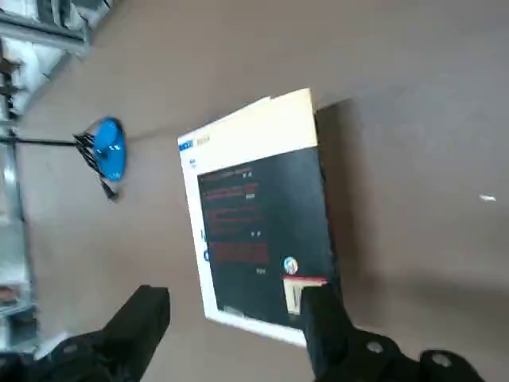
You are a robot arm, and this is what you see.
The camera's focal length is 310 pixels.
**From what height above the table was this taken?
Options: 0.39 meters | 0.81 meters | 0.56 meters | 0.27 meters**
0.27 meters

